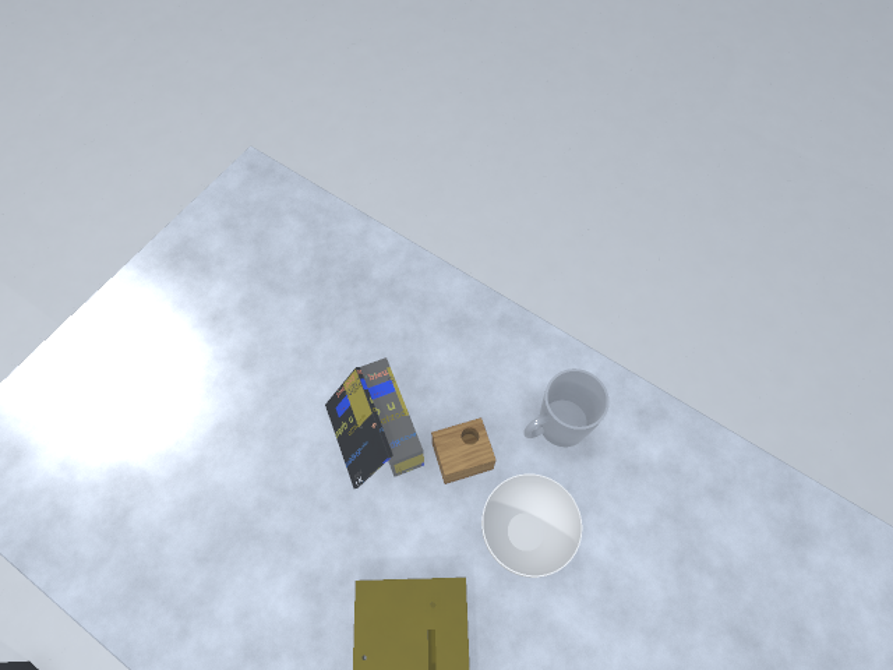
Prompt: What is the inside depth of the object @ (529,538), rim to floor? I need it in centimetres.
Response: 6.2

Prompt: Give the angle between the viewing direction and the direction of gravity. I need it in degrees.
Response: 25

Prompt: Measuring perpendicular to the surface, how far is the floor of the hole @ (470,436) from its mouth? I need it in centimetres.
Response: 3.0

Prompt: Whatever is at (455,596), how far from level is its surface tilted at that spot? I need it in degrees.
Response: 0

